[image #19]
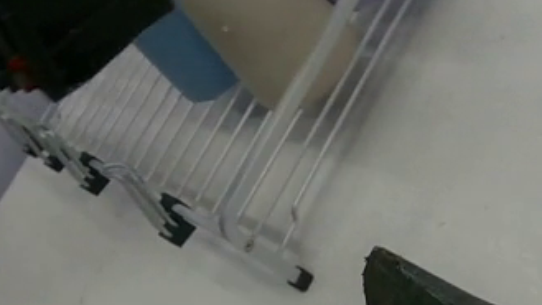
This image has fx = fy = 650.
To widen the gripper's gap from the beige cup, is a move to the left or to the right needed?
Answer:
left
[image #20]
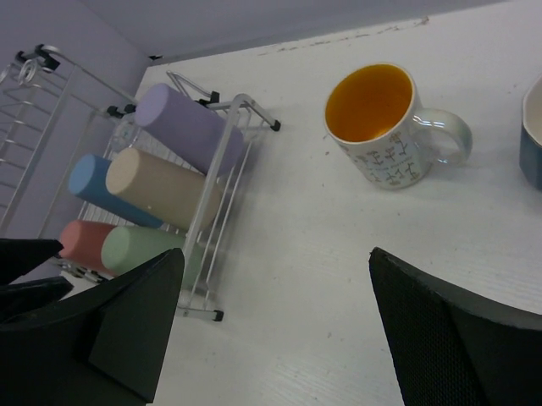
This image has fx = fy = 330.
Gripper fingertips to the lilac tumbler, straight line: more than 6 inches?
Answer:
Yes.
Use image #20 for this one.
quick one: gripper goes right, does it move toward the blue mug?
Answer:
Yes.
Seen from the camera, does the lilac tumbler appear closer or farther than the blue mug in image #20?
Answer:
farther
